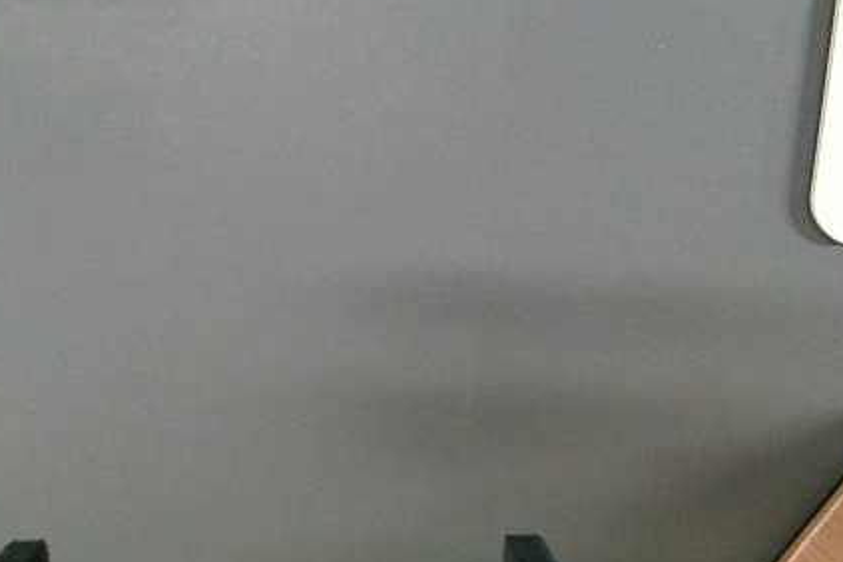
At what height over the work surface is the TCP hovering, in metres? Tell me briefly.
The fingertips are 0.380 m off the work surface.
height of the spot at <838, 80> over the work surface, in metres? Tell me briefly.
Relative to the work surface, the height of the spot at <838, 80> is 0.000 m.
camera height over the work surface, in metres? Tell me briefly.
The camera is 0.521 m above the work surface.
